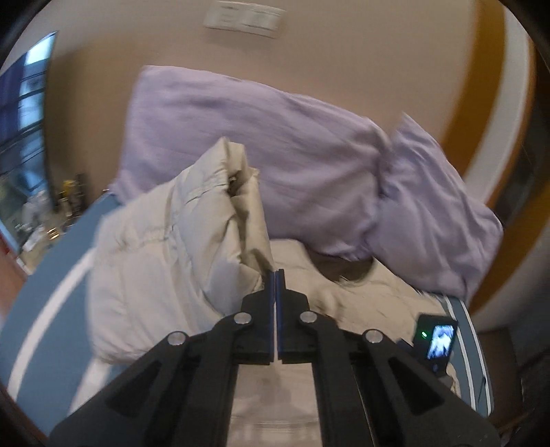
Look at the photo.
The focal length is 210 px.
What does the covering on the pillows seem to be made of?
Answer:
It seems to be made of a soft, wrinkled fabric.
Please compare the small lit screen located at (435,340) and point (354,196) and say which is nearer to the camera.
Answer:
The small lit screen located at (435,340) is nearer.
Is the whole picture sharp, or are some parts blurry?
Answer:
The picture is a little soft overall, and the background looks blurry.
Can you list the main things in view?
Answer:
Bed, purple pillows, cream garment, small lit screen, wall switches, black gripper
